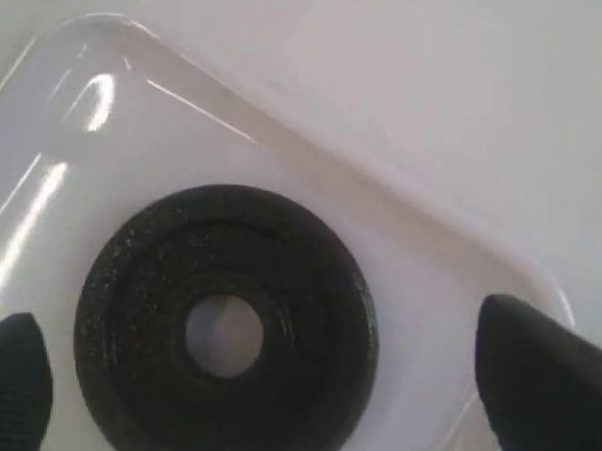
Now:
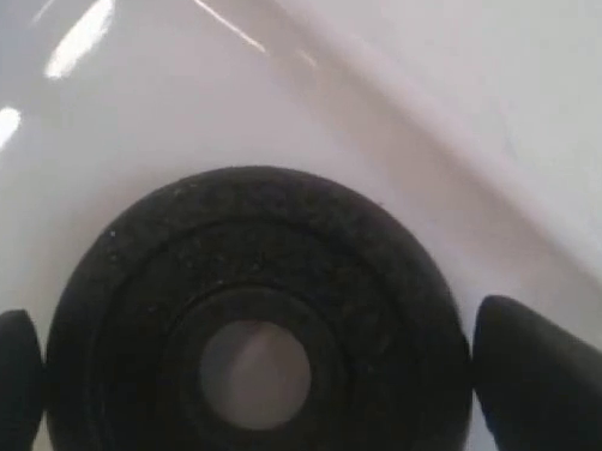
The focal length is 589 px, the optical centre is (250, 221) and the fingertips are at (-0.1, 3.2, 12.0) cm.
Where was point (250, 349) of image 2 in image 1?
[222, 319]
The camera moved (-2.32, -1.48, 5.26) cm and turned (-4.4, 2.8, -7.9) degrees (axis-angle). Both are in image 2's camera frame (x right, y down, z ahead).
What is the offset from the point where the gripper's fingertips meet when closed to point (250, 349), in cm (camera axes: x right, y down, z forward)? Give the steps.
Same point in image 1: (222, 319)
Lens distortion: small
With the camera's turn undone = (222, 319) rotated by (4.4, -2.8, 7.9) degrees = (183, 267)
Disparity in y = 267 - 349 = -82 px
Pixels from centre = 267 - 221 = 46 px
Depth = (focal length * move down - pixels from centre * move ahead) / disparity = (589 * (-1.48) - 46 * 5.26) / (-82) = (-871.72 - 241.96) / (-82) = -1113.68 / (-82) = 13.6 cm
Right of the camera = (x - centre x) * depth / focal length = (250 - 250) * 13.6 / 589 = 0.0 cm
Down from the camera = (y - centre y) * depth / focal length = (349 - 221) * 13.6 / 589 = 3.0 cm
Offset = (right, down, depth) - fingertips = (0.0, 3.0, 13.6) - (-0.1, 3.2, 12.0) = (0.1, -0.2, 1.6) cm
Between the fingers? maybe
